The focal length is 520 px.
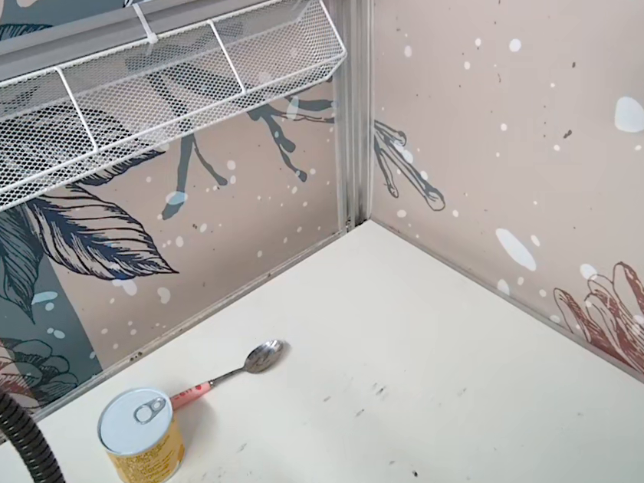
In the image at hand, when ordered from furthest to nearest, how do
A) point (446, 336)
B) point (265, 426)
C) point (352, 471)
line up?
point (446, 336) → point (265, 426) → point (352, 471)

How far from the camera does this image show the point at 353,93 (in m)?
0.768

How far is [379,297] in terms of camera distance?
2.296 ft

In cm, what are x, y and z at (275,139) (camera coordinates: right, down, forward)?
(-6.8, -13.1, 73.2)

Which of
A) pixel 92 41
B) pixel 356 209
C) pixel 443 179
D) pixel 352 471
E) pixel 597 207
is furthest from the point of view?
pixel 356 209

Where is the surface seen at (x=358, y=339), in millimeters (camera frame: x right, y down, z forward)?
(43, 115, 643)

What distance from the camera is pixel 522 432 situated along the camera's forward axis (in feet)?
1.766

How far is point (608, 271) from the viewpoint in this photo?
0.608 metres

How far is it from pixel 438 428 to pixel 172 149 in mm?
430

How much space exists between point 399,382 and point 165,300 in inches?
13.32

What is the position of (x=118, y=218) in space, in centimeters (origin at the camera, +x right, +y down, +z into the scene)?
(-25.0, -2.6, 61.5)

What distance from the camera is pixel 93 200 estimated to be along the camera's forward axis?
0.585 metres

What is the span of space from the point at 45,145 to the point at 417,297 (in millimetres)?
471

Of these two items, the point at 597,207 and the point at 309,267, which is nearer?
the point at 597,207

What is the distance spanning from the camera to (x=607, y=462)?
0.510m

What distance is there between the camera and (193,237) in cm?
70.0

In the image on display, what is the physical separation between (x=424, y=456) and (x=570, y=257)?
0.288 m

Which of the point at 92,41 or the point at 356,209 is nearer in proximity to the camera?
the point at 92,41

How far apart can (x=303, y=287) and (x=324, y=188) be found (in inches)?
7.17

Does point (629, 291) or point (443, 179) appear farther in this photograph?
point (443, 179)

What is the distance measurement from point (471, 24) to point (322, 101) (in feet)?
0.744

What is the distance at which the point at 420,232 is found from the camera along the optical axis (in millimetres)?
806

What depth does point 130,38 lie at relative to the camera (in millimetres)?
484
